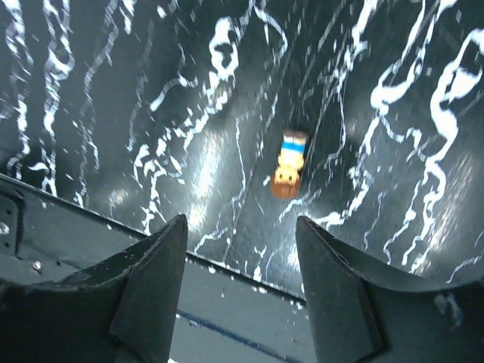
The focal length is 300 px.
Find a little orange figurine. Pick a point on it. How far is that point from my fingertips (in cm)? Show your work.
Where the fingertips would meet: pixel (241, 223), depth ~ 14.9 cm
Little orange figurine: pixel (284, 181), depth ~ 22.3 cm
Forward = object depth - fingertip depth = 22.3 - 14.9 = 7.4 cm
Right of the fingertips ~ 3.2 cm
Down from the fingertips ~ -2.2 cm
Total distance = sqrt(forward**2 + right**2 + down**2) = sqrt(7.4**2 + 3.2**2 + (-2.2)**2) = 8.4 cm
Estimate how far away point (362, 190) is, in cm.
23.1
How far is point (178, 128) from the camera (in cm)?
25.8
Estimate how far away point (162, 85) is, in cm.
25.3
